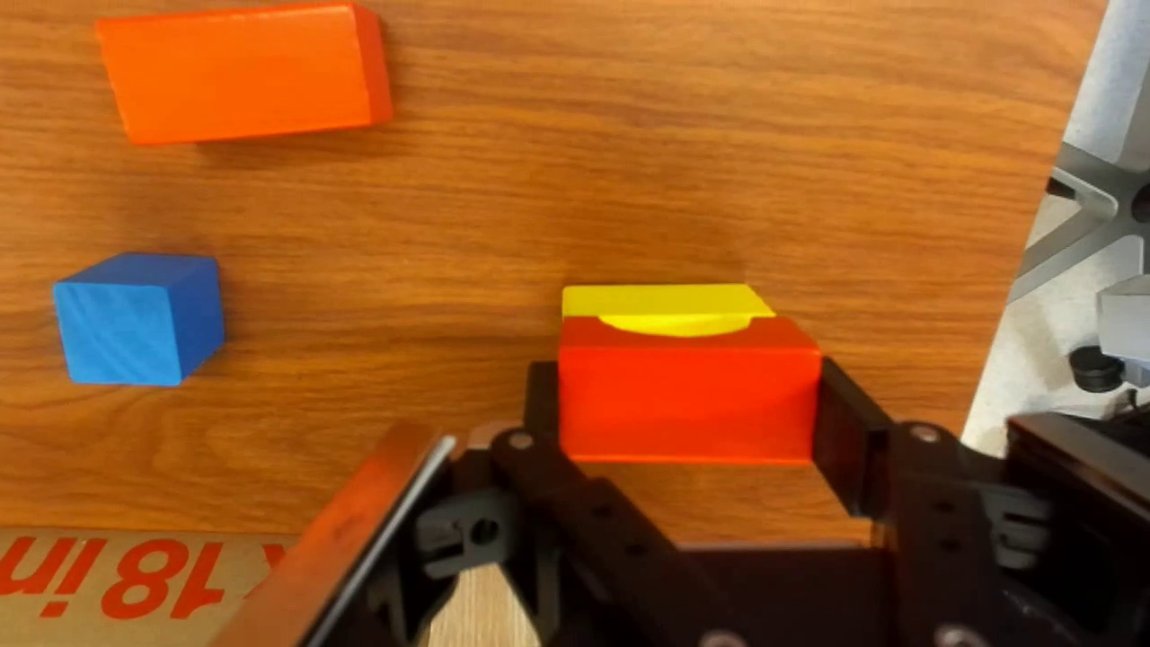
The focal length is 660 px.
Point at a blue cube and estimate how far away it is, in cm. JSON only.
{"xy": [137, 304], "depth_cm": 17.6}
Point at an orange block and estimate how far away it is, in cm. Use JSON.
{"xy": [245, 73], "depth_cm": 15.7}
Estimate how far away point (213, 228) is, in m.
0.200
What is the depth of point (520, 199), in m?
0.202
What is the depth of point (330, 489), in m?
0.236
